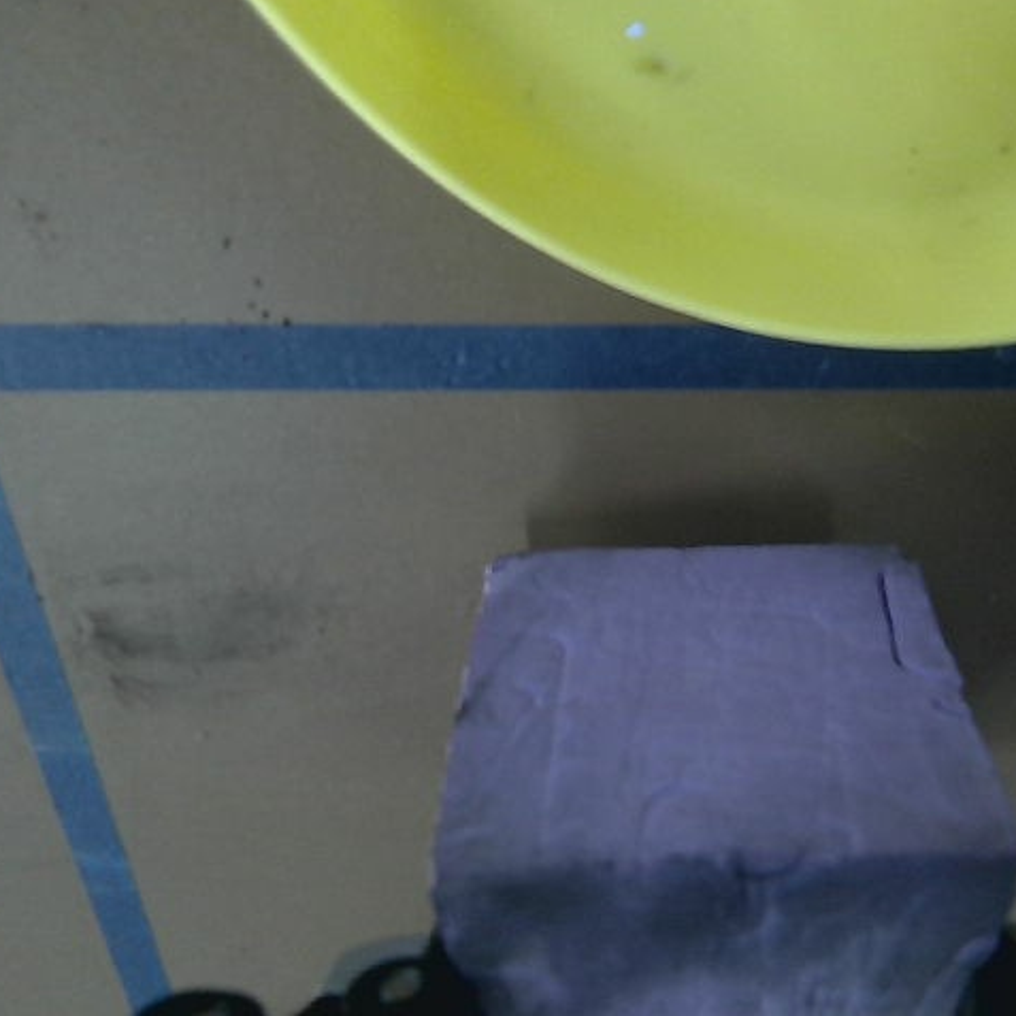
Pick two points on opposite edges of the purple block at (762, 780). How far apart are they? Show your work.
True size ≈ 6.6 cm
Endpoints: (446, 780), (1000, 780)
Size in the image = 1000 − 446 = 554 px
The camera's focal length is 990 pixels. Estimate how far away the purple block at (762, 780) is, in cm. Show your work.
Depth = focal length × true size / size in the image = 990 × 6.6 / 554 = 11.8 cm
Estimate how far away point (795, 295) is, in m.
0.124
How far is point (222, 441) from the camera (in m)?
0.149
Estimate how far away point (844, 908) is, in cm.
11.1
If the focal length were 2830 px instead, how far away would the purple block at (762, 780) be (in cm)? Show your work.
Depth = focal length × true size / size in the image = 2830 × 6.6 / 554 = 33.7 cm
